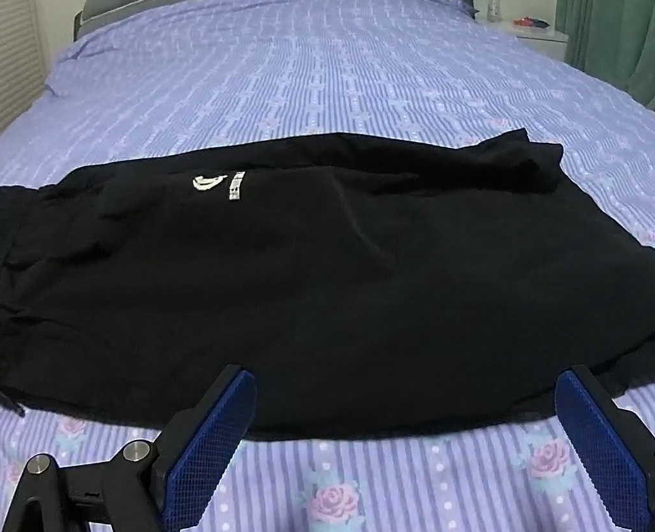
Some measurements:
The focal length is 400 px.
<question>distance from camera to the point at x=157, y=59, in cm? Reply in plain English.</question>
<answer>The point at x=157, y=59 is at a depth of 90.3 cm.</answer>
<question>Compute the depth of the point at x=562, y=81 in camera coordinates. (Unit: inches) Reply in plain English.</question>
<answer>Measured from the camera, the point at x=562, y=81 is 21.4 in away.</answer>
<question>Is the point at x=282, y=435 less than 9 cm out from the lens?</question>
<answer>nope</answer>
